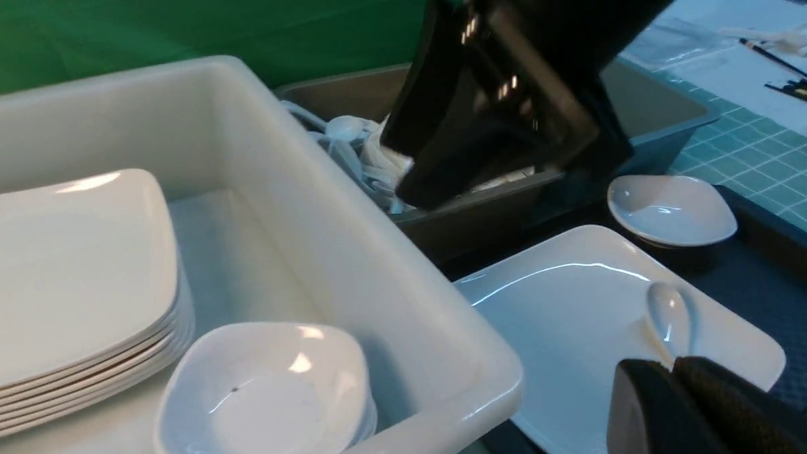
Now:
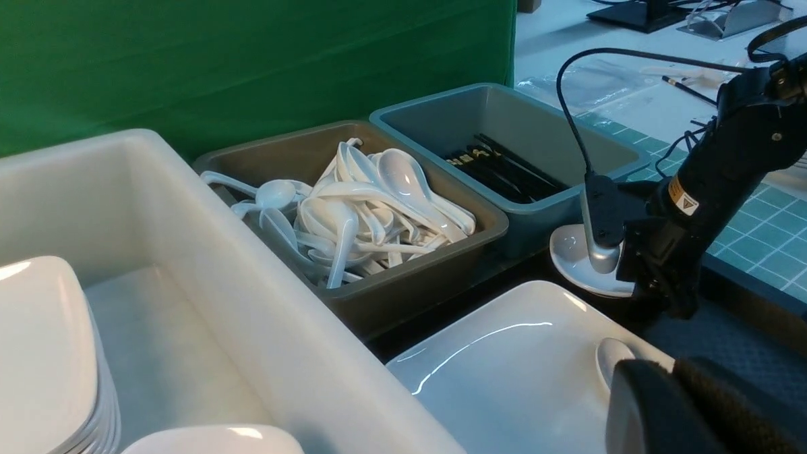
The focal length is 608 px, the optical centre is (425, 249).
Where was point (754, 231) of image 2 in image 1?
out of view
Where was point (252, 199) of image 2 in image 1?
[321, 131]
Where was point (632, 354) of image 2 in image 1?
[683, 300]
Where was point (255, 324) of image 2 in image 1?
[321, 240]
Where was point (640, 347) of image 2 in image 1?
[691, 293]
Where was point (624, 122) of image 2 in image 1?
[695, 82]
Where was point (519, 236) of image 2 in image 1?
[577, 182]
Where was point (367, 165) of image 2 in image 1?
hidden
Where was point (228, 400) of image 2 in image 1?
[293, 311]
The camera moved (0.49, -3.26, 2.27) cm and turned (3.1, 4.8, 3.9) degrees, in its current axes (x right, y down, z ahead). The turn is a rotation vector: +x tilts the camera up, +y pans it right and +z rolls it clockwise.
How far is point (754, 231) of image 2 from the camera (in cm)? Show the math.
In image 1: out of view, so can't triangulate
Estimated depth ≈ 77.1 cm
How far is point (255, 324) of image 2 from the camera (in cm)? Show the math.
In image 1: (321, 240)
Lens distortion: small
With the camera's turn undone = (321, 240) rotated by (-3.1, -4.8, -3.9) degrees = (268, 282)
Shift in y = 282 - 324 = -42 px
Pixels from centre = 282 - 249 = 33 px
Depth = (focal length · move down - pixels from centre · move ahead) / shift = (608 · (-3.26) - 33 · 2.27) / (-42) = (-1982.08 - 74.91) / (-42) = -2056.99 / (-42) = 49.0 cm
